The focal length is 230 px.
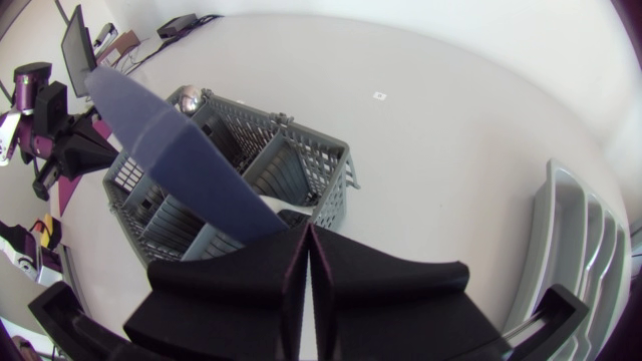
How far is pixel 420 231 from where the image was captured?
0.713ft

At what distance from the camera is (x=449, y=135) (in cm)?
27.2

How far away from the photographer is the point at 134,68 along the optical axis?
0.675m

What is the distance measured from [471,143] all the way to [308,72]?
0.296 metres

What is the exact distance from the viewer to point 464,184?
0.765 ft

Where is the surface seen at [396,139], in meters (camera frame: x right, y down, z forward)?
(0.110, -0.038, 0.282)

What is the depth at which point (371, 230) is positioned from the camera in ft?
0.748

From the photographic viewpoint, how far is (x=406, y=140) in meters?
0.278

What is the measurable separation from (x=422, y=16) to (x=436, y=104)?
0.887 feet

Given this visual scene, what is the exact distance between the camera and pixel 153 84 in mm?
514

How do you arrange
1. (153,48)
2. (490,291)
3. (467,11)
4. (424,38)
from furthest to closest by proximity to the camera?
(153,48) > (424,38) > (467,11) > (490,291)

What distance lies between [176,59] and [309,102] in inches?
21.58

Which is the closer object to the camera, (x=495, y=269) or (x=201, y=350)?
(x=201, y=350)

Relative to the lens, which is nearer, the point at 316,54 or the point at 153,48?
the point at 316,54

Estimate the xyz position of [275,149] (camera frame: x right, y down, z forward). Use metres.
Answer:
(-0.027, -0.014, 0.167)

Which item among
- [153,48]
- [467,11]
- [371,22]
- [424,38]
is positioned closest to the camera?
[467,11]

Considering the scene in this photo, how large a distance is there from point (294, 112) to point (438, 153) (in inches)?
8.43

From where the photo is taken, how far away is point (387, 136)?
11.28 inches

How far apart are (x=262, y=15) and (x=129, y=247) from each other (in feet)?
2.418

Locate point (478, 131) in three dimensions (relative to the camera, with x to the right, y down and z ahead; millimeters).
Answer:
(246, -55, 267)

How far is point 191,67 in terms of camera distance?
504 mm

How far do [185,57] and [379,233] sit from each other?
0.700 meters
